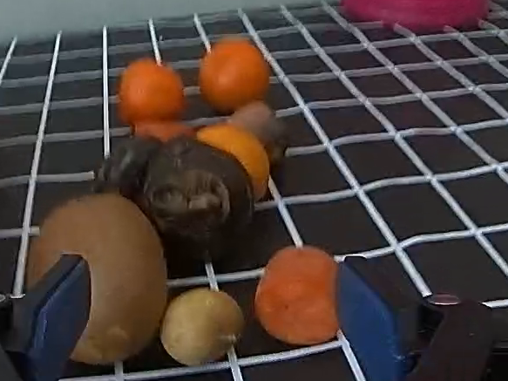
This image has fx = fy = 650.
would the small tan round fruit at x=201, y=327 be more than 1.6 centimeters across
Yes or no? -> yes
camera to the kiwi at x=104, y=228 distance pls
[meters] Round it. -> about 0.21 meters
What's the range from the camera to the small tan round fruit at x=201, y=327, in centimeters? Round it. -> about 20 centimeters
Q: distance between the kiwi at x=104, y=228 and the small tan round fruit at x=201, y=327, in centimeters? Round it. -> about 5 centimeters
